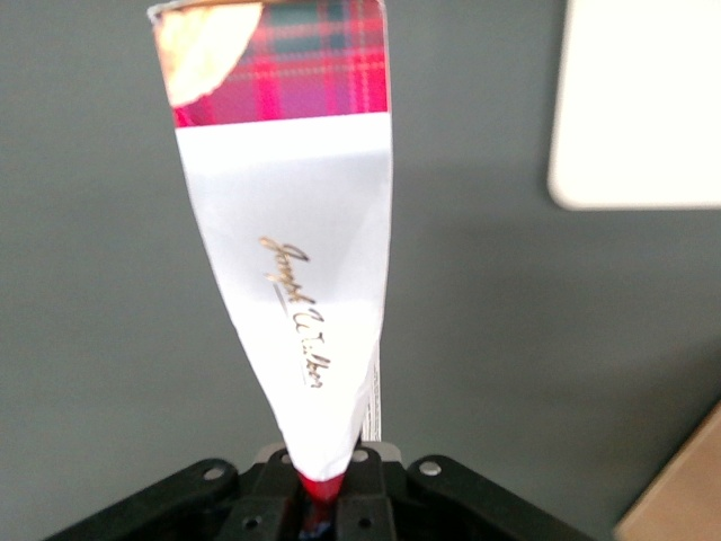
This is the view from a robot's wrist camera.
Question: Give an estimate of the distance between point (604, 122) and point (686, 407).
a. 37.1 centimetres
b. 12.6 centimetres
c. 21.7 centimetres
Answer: a

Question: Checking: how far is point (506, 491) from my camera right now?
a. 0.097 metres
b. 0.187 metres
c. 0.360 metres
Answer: a

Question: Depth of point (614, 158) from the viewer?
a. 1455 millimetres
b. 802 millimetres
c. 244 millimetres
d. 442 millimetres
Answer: d

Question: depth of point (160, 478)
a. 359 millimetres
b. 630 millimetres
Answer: b

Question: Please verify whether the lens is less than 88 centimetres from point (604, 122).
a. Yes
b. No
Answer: a

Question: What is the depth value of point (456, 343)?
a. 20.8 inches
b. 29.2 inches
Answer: a

